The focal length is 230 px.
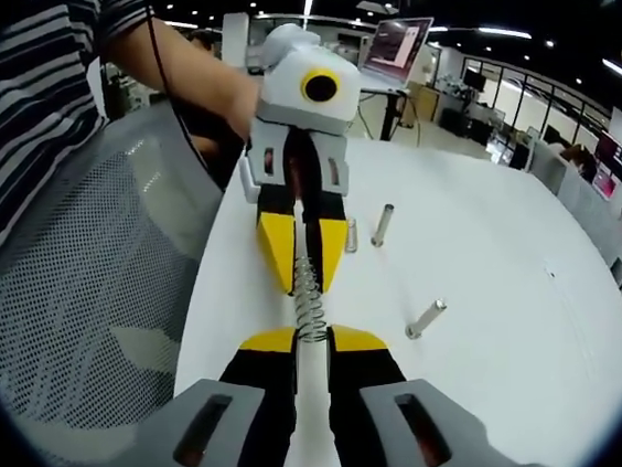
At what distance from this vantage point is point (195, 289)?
21.7 cm

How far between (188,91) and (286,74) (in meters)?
0.164

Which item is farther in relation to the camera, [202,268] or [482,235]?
[482,235]

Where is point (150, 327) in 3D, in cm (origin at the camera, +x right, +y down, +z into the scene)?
(-15.6, 9.4, 17.6)

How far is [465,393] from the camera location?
14.7 centimetres

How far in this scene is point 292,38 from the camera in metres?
0.128

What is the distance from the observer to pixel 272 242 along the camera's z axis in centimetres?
13.5

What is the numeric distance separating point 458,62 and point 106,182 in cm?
655.9

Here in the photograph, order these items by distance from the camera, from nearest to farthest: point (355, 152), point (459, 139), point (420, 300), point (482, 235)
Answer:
point (420, 300)
point (482, 235)
point (355, 152)
point (459, 139)

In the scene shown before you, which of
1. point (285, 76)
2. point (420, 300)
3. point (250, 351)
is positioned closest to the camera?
point (250, 351)

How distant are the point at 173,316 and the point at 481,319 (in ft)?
1.148

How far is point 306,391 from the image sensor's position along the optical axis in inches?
6.22

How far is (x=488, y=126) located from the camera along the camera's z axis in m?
3.467

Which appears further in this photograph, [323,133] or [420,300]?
[420,300]

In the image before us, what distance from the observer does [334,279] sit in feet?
0.807

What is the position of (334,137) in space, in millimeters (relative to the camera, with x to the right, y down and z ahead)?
(20, -81, 185)

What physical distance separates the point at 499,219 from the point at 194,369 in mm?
558

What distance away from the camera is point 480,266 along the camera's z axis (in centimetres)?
27.4

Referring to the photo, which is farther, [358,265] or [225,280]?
[358,265]

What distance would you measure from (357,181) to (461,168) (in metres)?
0.372

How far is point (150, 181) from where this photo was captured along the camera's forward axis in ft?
0.703

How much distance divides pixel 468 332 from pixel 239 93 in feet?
1.155

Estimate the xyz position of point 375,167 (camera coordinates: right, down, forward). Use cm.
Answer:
(13.5, -13.7, 46.1)
